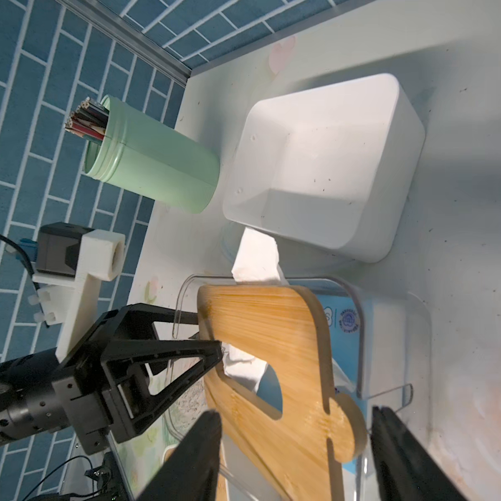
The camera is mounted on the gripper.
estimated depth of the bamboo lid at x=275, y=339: 0.15m
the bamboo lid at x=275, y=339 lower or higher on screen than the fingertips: higher
